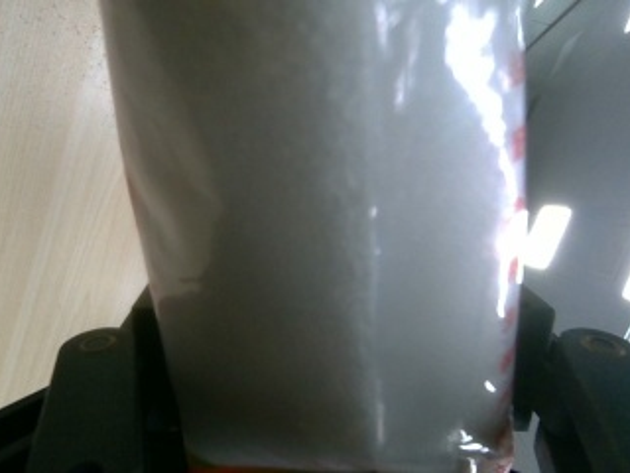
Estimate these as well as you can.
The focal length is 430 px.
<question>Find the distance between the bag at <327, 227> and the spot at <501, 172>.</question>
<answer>It comes to 0.026 m.</answer>
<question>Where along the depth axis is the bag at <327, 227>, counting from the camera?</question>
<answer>I'd estimate 0.059 m.</answer>
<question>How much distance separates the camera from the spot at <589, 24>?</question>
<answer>It's roughly 2.458 m from the lens.</answer>
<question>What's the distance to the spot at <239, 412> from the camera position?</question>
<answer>0.068 m.</answer>
